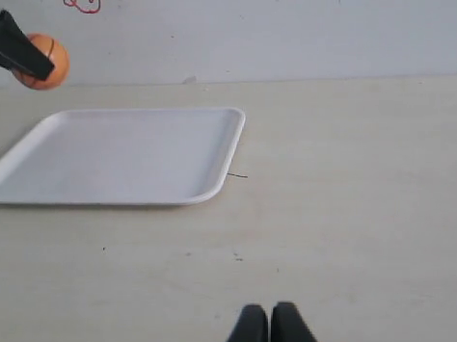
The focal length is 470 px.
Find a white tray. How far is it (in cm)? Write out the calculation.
Pixel: (108, 153)
Opposite edges: (2, 156), (232, 156)
Size in pixels = 232 - 2 = 230 px
Real size: about 25.5 cm
Distance = focal length * real size / size in pixels = 470 * 25.5 / 230 = 52.1 cm
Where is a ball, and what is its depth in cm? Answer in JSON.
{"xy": [57, 62], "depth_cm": 44.9}
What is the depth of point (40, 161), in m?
0.52
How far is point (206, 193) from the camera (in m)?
0.45
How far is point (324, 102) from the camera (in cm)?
59.9
